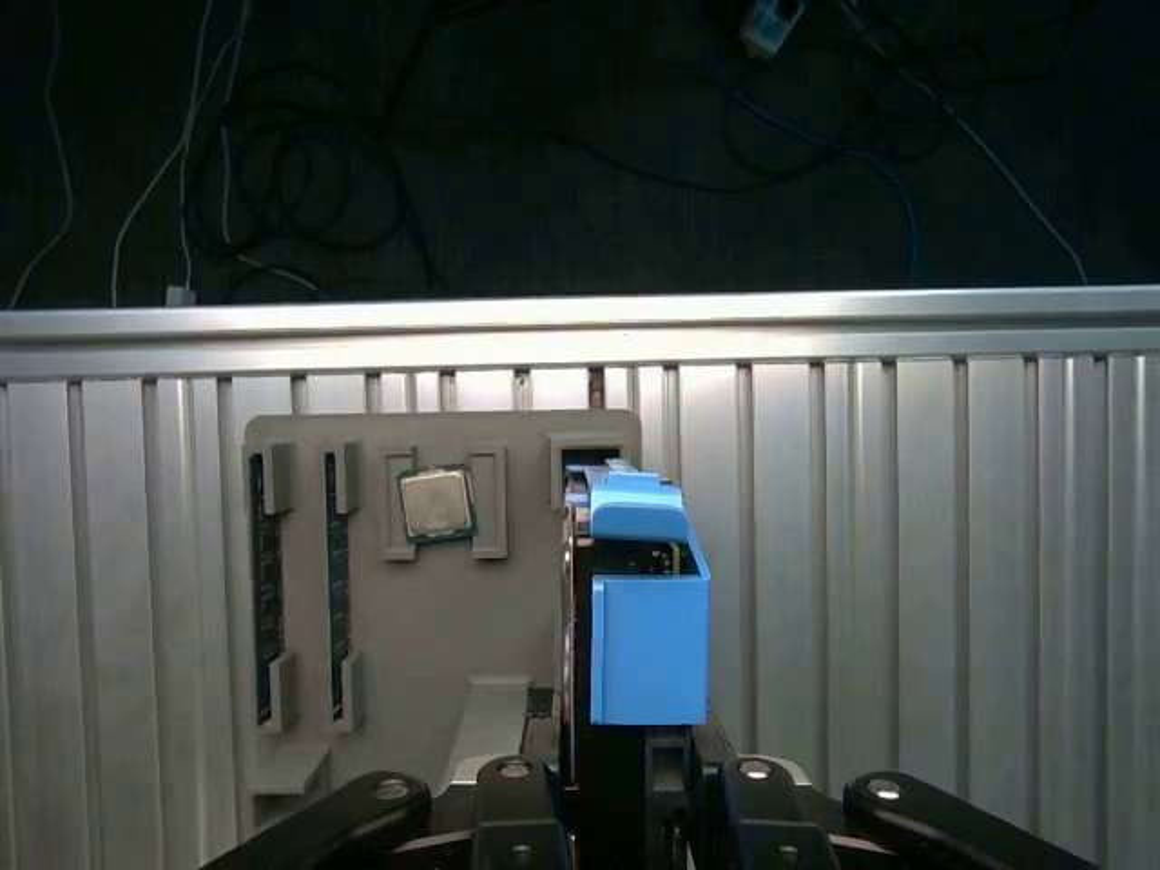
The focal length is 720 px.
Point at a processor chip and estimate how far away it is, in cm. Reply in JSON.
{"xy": [437, 493], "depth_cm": 36.4}
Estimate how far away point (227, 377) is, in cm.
38.2
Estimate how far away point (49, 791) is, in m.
0.385
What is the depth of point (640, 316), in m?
0.385
